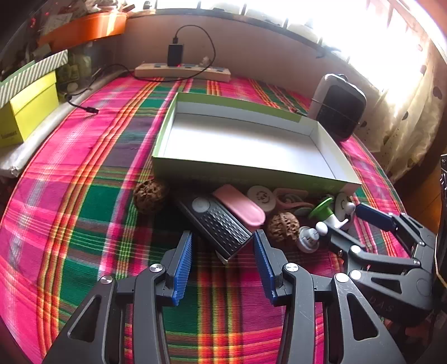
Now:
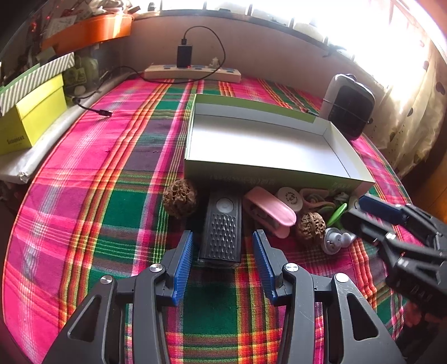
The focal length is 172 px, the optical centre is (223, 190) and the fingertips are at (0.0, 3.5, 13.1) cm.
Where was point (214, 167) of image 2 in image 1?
[185, 165]
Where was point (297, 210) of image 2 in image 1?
[268, 210]
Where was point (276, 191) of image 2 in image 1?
[247, 189]
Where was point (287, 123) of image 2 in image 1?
[272, 123]
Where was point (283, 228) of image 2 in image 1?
[250, 228]
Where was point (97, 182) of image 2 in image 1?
[77, 177]
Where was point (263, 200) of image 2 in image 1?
[231, 198]
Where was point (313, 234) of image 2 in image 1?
[285, 236]
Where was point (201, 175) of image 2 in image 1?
[170, 172]
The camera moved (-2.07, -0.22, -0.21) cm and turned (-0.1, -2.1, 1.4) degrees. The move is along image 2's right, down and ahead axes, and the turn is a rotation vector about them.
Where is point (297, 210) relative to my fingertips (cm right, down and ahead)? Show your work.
Match in image 1: (268, 210)
Lens distortion: too large to triangulate
Depth ≈ 13.5 cm
Right of the camera ≈ 6.3 cm
Down from the camera ≈ 1.7 cm
Offset = (right, down, depth) - fingertips = (6.3, 1.7, 13.5) - (0.0, 3.5, 13.1) = (6.3, -1.8, 0.4) cm
Would the fingertips close on that exact spot? no
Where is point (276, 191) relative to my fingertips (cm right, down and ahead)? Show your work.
Match in image 1: (247, 189)
Lens distortion: small
With the camera's turn undone = (247, 189) rotated by (0.1, 2.1, -1.4) degrees = (253, 188)
Parallax in x = 253 - 276 = -23 px
Pixels from centre = 253 - 223 = 30 px
Depth = (focal length * move right - pixels from centre * move ahead) / parallax = (172 * (-2.07) - 30 * (-0.21)) / (-23) = (-356.04 - (-6.3)) / (-23) = -349.74 / (-23) = 15.2 cm
Right of the camera ≈ 4.9 cm
Down from the camera ≈ 0.1 cm
Offset = (right, down, depth) - fingertips = (4.9, 0.1, 15.2) - (0.0, 3.5, 13.1) = (4.9, -3.4, 2.1) cm
Would the fingertips close on that exact spot? no
